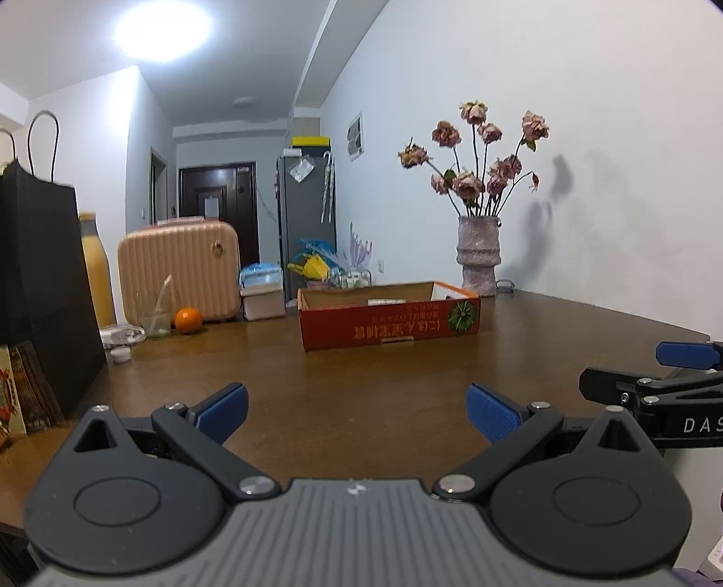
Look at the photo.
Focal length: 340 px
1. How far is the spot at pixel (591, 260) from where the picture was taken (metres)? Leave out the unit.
0.78
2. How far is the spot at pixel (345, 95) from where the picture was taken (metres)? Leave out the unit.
2.71
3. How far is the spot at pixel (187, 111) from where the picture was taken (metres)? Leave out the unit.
3.51
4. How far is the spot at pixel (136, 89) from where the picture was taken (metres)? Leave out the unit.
2.23
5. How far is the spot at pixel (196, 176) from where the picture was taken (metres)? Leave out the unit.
4.39
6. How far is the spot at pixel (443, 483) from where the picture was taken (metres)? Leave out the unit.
0.06
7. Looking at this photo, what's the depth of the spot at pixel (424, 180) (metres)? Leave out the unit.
1.64
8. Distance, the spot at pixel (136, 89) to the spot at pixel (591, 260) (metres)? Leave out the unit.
3.57
